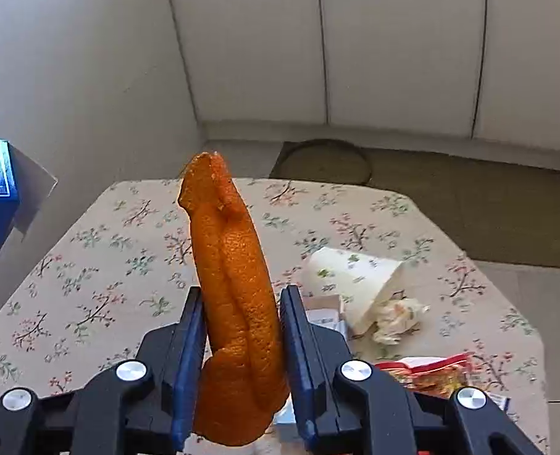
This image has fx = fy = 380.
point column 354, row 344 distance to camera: 33.4 centimetres
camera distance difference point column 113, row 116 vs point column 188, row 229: 28.9 centimetres
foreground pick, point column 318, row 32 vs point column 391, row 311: point column 391, row 311
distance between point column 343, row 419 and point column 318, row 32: 91.5 centimetres
